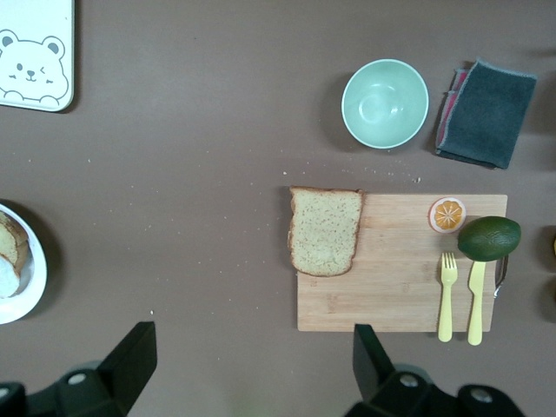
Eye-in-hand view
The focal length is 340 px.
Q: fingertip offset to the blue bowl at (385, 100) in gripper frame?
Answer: 17.1 centimeters right, 18.3 centimeters up, 35.8 centimeters forward
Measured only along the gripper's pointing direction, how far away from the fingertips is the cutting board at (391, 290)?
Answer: ~38.3 centimeters
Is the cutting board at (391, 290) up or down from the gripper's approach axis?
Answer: Down
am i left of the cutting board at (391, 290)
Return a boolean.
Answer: True
